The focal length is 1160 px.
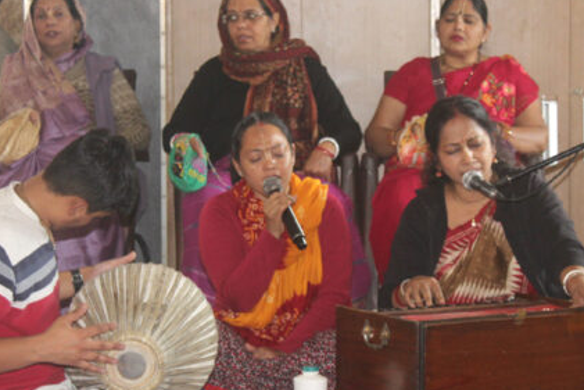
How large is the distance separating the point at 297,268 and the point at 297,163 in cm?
100

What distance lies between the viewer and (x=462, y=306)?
3.16 meters

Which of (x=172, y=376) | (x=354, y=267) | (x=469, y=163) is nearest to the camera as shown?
(x=172, y=376)

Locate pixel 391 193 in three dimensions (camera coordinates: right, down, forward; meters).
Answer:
(0.37, -0.01, 4.33)

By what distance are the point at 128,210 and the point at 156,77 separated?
9.60 ft

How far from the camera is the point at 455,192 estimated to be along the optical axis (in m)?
3.49

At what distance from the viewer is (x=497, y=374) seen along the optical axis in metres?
2.92

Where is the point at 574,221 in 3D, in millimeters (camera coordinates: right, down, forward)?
(1292, 120, 5267)

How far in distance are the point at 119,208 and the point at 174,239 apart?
268 cm

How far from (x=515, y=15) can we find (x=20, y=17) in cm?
266

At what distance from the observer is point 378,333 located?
299 cm

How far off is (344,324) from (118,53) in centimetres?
279

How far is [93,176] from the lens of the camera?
263 cm

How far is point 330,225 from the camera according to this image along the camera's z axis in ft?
12.0

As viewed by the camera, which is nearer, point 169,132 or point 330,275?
point 330,275

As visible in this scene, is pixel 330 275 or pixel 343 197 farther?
pixel 343 197

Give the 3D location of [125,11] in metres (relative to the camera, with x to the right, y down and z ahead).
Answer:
(-0.78, -0.86, 5.53)

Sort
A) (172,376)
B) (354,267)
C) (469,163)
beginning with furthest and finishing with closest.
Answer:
(354,267) → (469,163) → (172,376)

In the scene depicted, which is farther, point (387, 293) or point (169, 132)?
point (169, 132)

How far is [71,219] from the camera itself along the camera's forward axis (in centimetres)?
270

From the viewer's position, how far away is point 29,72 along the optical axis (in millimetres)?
5084

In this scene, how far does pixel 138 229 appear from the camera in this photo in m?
5.67

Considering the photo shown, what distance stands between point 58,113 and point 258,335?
187 cm
